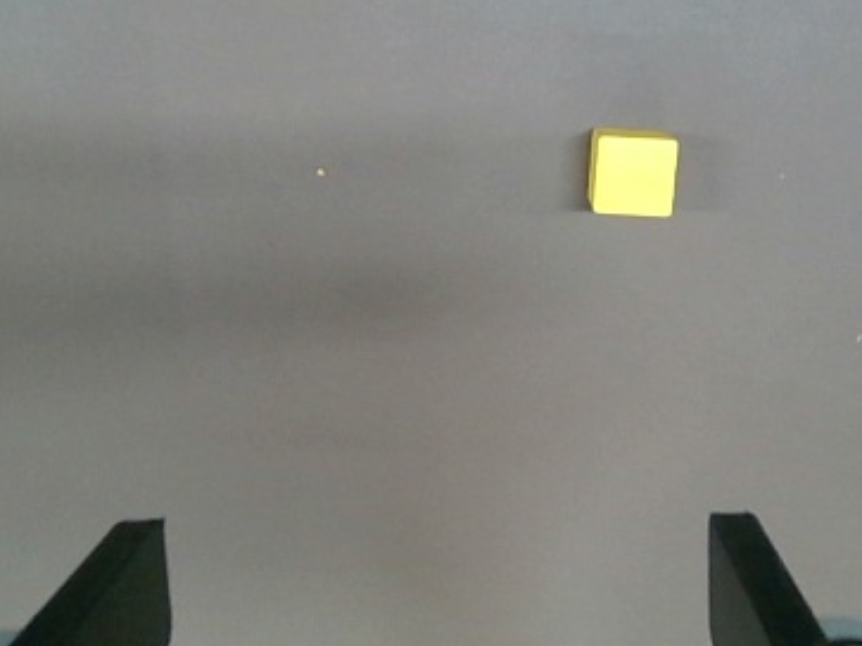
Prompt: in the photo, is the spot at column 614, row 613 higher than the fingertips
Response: no

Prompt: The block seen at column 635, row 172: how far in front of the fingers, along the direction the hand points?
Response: 41.5 cm

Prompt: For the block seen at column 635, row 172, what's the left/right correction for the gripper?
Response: 9.9 cm to the right

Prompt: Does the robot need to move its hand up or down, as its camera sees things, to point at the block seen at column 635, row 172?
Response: up

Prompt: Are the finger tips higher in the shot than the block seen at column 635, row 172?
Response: no

